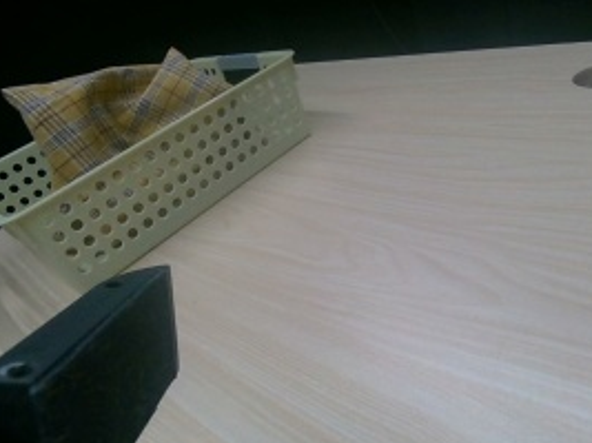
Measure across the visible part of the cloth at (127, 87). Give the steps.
Physical size ≈ 14.0 cm
Edge pixels: (33, 137), (184, 58)
Size in the image = √((184 − 33)² + (137 − 58)²) = 170 px
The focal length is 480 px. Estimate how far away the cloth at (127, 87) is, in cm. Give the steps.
Depth = focal length × physical size ÷ size in the image = 480 × 14.0 ÷ 170 = 39.5 cm
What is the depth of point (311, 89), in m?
0.623
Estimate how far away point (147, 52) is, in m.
1.192
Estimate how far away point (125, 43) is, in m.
1.147
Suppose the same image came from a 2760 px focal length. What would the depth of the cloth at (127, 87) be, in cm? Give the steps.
Depth = focal length × physical size ÷ size in the image = 2760 × 14.0 ÷ 170 = 227.3 cm
